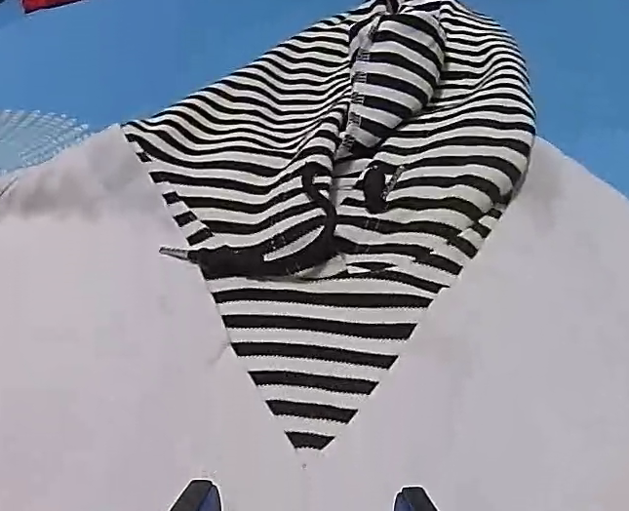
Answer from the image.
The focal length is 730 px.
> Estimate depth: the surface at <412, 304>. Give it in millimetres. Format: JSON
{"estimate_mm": 338}
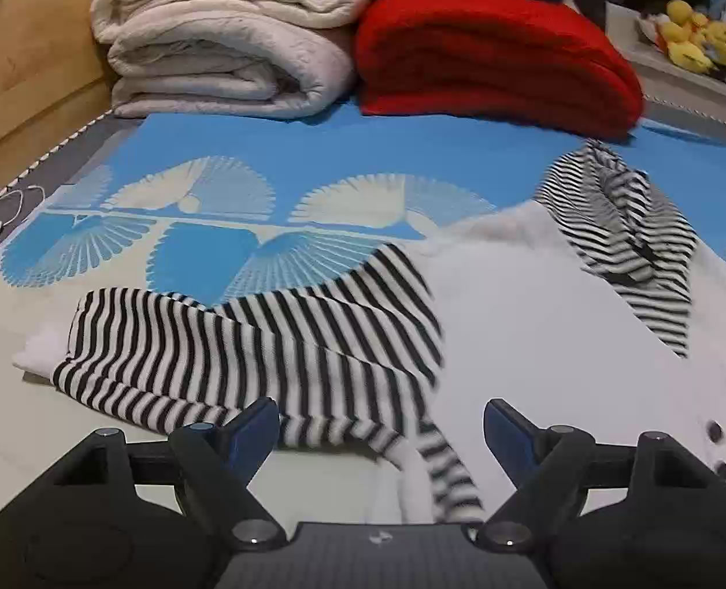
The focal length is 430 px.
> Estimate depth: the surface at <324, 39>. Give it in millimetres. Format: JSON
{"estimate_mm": 717}
